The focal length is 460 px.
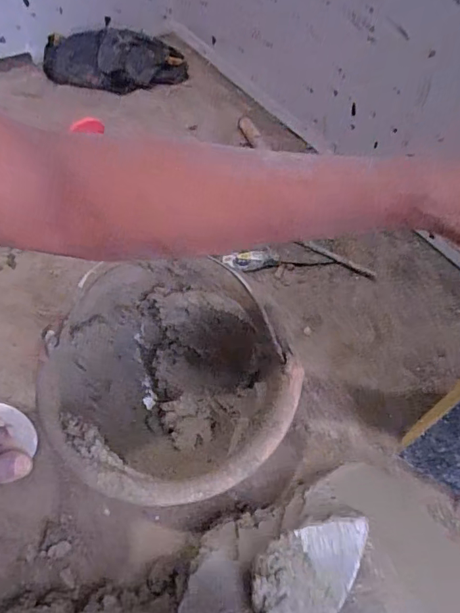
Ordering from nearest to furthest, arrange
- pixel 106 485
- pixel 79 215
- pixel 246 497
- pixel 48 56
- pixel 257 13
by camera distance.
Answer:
1. pixel 79 215
2. pixel 106 485
3. pixel 246 497
4. pixel 257 13
5. pixel 48 56

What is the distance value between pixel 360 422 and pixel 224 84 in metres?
0.748

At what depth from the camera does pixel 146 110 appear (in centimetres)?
101.2

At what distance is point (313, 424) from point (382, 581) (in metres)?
0.183

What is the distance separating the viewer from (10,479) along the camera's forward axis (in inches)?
20.44

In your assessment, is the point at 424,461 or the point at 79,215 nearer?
the point at 79,215

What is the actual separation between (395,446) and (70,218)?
1.544 ft

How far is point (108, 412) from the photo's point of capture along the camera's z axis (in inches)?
19.77

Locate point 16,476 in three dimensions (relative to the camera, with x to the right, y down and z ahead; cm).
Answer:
(-23.8, 19.0, 51.8)

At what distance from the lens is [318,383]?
62.3cm

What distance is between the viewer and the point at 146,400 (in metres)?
0.541

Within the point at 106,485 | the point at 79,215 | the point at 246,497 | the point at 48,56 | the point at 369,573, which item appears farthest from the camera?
the point at 48,56

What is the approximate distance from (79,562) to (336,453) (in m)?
0.316

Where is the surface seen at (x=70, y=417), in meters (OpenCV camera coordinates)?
(-0.140, 0.097, 0.407)

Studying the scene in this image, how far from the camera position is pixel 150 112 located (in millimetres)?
1015

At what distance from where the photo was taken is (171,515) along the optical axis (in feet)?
1.699

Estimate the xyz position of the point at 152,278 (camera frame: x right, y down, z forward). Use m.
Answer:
(-0.087, -0.031, 0.522)

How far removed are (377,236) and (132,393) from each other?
0.474 meters

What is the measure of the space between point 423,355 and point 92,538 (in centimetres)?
49.0

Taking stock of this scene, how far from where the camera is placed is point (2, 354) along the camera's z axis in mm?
612

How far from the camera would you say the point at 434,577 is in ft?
1.584

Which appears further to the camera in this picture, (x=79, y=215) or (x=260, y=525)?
(x=260, y=525)
